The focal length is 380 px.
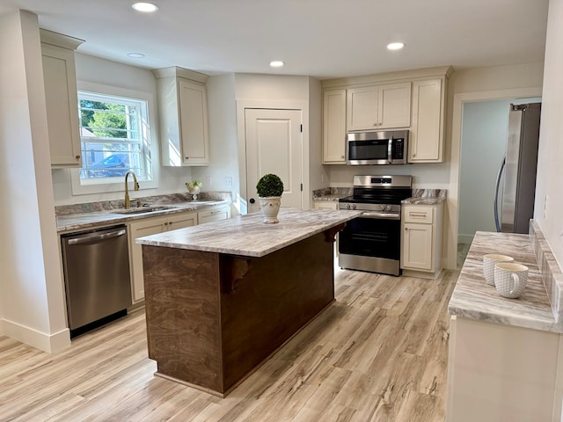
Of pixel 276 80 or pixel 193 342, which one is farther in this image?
pixel 276 80

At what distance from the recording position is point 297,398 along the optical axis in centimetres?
215

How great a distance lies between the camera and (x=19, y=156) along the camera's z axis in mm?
2645

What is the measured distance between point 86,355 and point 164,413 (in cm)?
101

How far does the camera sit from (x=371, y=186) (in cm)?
496

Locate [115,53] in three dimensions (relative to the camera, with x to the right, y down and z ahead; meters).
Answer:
(-1.55, -1.48, 3.51)

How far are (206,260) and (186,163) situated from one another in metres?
2.49

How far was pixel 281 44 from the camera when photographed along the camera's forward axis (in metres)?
3.29

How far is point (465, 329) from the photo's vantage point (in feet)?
4.18

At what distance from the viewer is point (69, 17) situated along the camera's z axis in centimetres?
259

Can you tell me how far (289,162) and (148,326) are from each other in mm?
2762

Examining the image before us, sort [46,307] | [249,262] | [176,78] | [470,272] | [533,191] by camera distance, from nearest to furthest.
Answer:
[470,272], [249,262], [46,307], [533,191], [176,78]

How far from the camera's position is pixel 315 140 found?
4.80 m

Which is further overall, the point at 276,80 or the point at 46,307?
the point at 276,80

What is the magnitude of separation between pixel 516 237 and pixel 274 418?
71.5 inches

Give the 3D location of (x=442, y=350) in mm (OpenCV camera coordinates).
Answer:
(1150, 999, 2691)

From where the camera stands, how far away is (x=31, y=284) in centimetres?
276

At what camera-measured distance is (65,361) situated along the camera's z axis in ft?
8.55

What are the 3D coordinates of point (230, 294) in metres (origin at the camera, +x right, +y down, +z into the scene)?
(-0.29, 0.48, 2.15)

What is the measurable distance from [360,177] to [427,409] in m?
3.38

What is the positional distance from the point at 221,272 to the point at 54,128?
6.41 ft

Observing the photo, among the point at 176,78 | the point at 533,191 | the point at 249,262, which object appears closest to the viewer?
the point at 249,262

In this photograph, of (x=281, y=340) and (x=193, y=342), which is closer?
(x=193, y=342)
